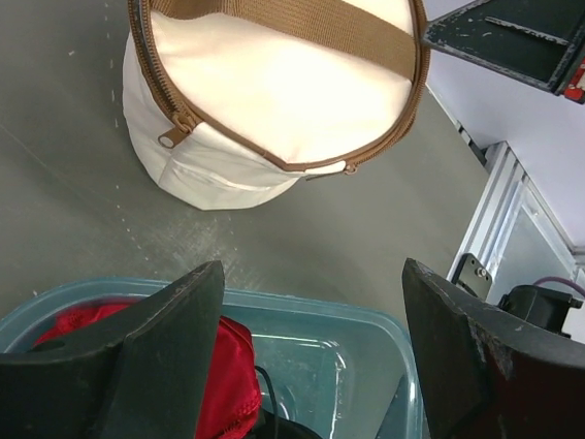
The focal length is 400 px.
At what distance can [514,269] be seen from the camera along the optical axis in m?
0.63

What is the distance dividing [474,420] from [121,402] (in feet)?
0.23

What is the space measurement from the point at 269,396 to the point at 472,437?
1.077ft

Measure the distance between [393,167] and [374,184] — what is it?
0.142ft

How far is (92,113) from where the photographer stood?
327 mm

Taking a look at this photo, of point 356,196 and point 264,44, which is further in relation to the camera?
point 356,196

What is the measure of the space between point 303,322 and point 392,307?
16.2 centimetres

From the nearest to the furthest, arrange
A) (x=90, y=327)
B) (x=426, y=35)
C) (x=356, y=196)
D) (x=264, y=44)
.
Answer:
1. (x=90, y=327)
2. (x=264, y=44)
3. (x=426, y=35)
4. (x=356, y=196)

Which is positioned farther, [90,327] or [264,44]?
[264,44]

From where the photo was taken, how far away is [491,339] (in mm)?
76

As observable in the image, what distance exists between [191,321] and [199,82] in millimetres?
134

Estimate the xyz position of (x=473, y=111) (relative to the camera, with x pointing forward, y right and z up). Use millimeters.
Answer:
(624, 286, 172)

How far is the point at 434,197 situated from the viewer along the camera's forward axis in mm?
546

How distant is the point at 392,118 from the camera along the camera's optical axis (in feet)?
0.79

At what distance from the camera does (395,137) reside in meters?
0.24

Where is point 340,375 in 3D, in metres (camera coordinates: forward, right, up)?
(0.427, 0.052, -0.166)

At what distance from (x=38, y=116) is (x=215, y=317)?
0.854 feet

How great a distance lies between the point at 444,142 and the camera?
0.57m

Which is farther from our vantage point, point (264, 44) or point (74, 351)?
point (264, 44)

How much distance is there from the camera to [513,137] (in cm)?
63.2

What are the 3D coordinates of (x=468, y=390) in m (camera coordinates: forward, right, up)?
(0.085, 0.038, -0.037)

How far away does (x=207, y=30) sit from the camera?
202 millimetres

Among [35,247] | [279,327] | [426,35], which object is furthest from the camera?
[279,327]
